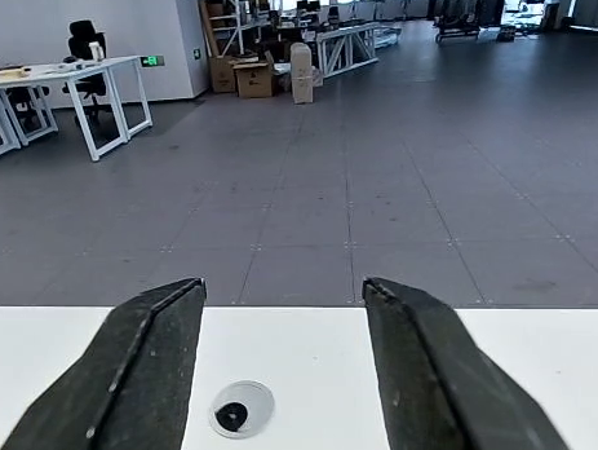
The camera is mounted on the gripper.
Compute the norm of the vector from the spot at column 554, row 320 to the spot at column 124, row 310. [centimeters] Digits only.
43.9

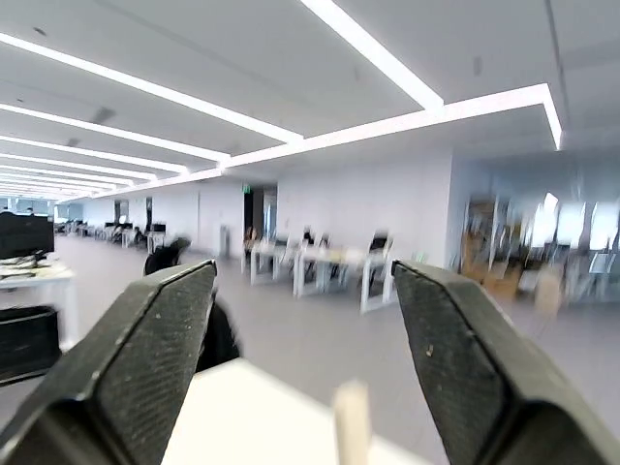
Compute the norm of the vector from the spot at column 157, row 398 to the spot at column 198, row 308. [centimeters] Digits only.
2.7

